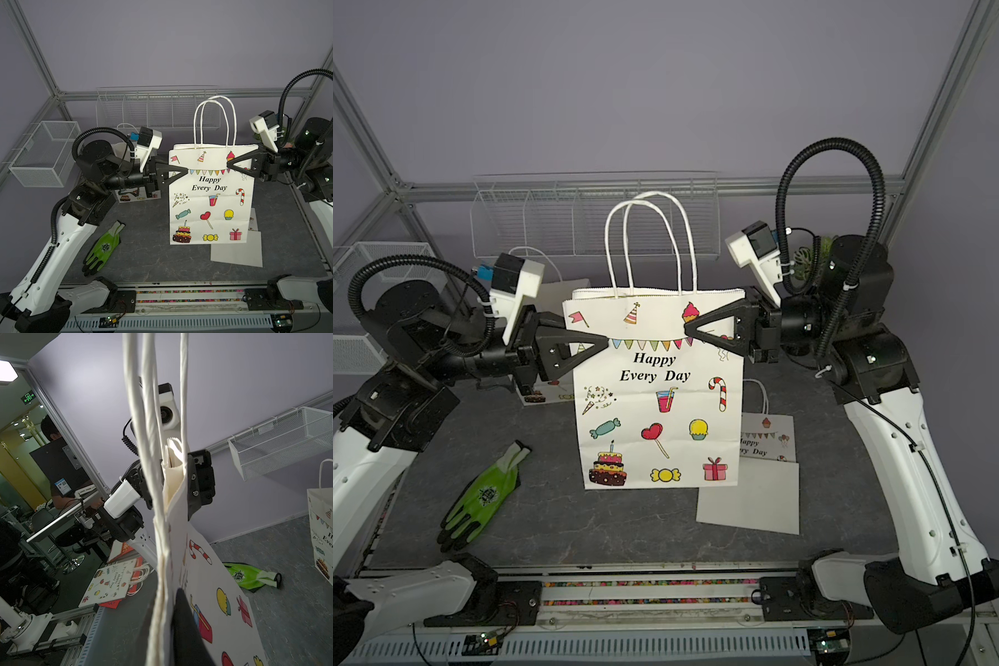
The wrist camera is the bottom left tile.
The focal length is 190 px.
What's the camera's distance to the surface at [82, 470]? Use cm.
92 centimeters
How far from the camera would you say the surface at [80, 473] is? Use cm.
92 centimeters
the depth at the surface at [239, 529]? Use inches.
33 inches
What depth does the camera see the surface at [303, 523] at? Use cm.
73 centimeters
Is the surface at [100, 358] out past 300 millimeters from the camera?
yes
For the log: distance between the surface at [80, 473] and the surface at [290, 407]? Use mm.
914 millimeters
